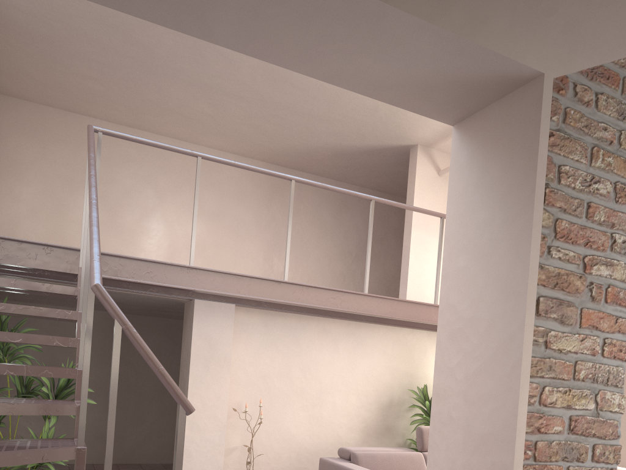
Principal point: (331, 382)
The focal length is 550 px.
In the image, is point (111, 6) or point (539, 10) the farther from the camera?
point (539, 10)

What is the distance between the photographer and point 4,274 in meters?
4.70

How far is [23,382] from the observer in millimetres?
4820

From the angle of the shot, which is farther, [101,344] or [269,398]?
[101,344]

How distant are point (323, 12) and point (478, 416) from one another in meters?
1.13

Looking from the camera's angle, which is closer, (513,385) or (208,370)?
(513,385)

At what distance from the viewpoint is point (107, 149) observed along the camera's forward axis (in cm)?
672

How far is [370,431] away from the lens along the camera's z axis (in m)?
6.44

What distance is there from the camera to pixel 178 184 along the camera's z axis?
7115mm

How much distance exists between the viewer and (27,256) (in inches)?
165

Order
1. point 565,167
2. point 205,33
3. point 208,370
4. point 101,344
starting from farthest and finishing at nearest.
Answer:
1. point 101,344
2. point 208,370
3. point 565,167
4. point 205,33

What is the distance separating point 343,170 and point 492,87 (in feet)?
21.2

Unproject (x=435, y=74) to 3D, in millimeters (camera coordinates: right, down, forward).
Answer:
(289, -859, 1545)

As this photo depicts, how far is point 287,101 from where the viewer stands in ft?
19.3

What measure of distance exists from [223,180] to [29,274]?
10.9 feet

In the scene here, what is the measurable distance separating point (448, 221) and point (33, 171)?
20.5 ft

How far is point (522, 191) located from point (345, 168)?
6566mm

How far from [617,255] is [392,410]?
4.95 meters

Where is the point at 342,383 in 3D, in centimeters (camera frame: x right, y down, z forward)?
(12, 0, 624)

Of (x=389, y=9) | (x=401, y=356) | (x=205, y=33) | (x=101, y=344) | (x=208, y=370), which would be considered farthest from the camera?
(x=101, y=344)

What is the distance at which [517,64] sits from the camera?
1467mm

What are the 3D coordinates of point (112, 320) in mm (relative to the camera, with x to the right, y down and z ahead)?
(-2923, -836, 7375)

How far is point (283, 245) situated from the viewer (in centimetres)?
779
